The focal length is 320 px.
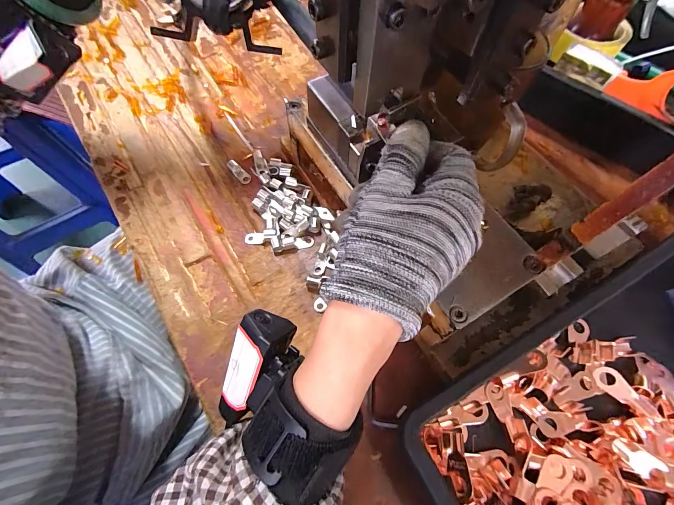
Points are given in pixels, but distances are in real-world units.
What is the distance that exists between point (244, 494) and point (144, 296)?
34.2 cm

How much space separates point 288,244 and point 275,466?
7.63 inches

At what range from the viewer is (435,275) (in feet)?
0.501

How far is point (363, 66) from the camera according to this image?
17.3cm

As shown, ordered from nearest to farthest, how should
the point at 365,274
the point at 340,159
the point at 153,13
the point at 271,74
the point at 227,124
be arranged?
the point at 365,274 < the point at 340,159 < the point at 227,124 < the point at 271,74 < the point at 153,13

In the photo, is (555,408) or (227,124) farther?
(227,124)

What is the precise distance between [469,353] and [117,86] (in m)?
0.524

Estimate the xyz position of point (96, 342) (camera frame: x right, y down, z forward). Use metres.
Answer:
(-0.265, 0.099, 0.348)

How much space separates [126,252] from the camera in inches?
16.98

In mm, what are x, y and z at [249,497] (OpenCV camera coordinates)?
(-41, 115, 149)

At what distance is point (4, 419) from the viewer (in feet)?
0.558

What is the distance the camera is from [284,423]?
153 mm

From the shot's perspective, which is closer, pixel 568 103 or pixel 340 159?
pixel 340 159

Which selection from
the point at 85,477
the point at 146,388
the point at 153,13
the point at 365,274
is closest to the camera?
the point at 365,274

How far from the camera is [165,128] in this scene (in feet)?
1.268

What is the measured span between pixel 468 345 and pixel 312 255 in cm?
16.2

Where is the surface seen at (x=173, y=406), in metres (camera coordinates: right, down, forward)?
(-0.183, 0.173, 0.354)

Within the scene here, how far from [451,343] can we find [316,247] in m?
0.152

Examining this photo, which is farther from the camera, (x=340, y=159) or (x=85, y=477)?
(x=85, y=477)

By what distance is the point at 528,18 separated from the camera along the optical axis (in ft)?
0.476

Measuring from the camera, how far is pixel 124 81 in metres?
0.420

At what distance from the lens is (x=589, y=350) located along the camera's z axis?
269mm

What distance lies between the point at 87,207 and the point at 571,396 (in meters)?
1.202
